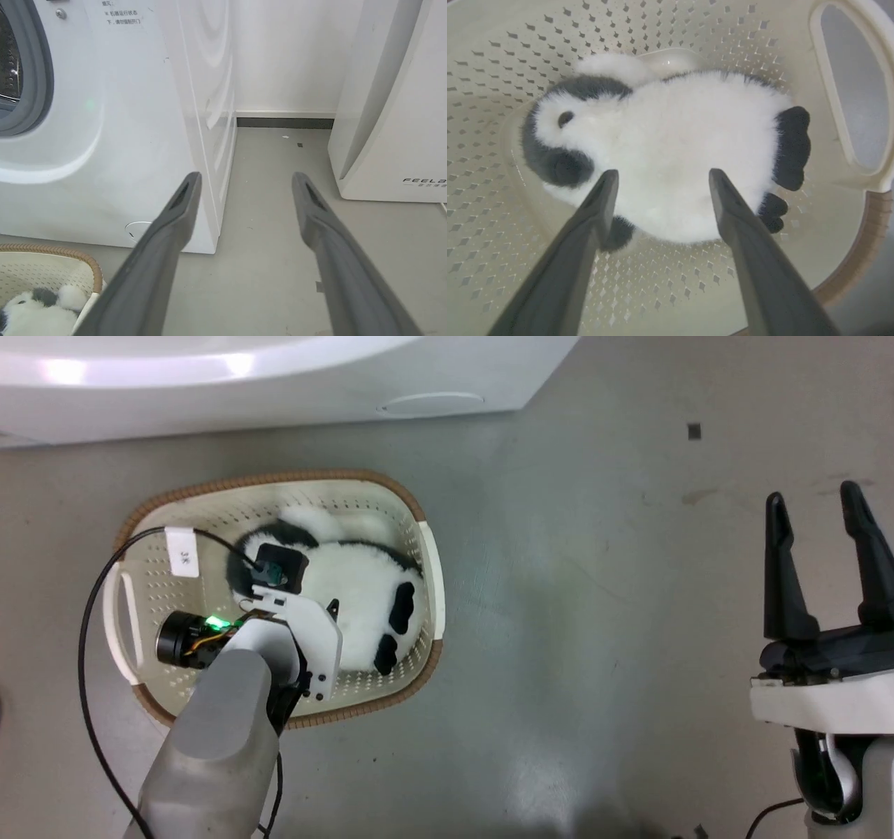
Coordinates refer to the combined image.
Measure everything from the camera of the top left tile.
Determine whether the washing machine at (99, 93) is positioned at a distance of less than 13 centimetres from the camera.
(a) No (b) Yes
a
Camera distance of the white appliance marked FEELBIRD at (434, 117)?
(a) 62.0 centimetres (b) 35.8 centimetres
b
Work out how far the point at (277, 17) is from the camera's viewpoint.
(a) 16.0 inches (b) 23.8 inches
b
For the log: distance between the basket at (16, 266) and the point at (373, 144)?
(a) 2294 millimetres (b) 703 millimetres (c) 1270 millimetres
b
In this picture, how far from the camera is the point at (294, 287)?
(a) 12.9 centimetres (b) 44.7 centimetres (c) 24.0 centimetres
b
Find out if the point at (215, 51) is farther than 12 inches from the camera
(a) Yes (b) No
a
